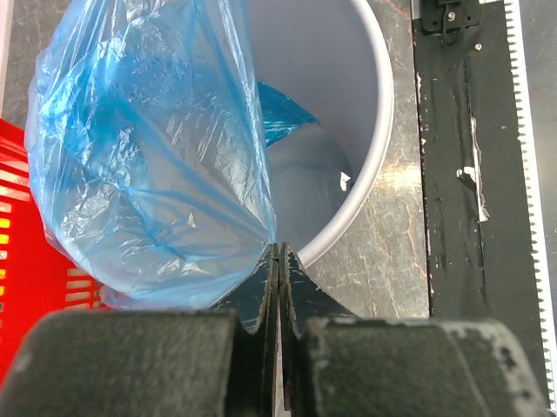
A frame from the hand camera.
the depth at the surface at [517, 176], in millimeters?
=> 407 mm
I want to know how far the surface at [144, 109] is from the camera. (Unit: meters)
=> 0.22 m
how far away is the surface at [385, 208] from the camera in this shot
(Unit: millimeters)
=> 440 mm
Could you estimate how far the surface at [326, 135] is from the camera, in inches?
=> 18 in
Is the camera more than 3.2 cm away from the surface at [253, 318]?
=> Yes
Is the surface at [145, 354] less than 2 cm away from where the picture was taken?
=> No
